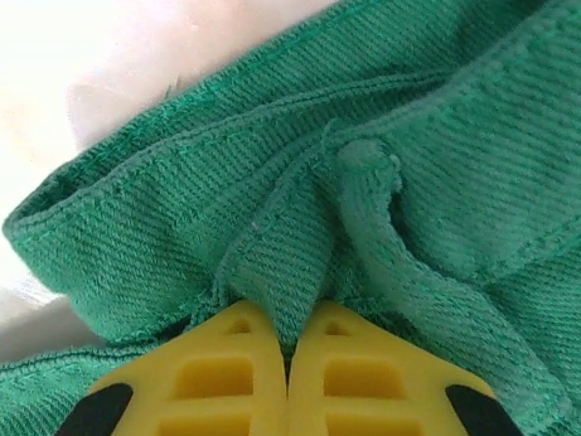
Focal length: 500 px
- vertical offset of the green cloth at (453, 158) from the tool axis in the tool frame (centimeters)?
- To bring the jaws onto the green cloth at (453, 158) vertically in the wrist view, the gripper should travel 3.5 cm up.
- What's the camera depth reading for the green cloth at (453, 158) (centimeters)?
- From where the picture was taken, the green cloth at (453, 158) is about 8.0 cm away.
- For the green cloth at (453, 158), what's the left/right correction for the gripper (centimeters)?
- The TCP must translate sideways to align with the green cloth at (453, 158), by 2.7 cm to the right.
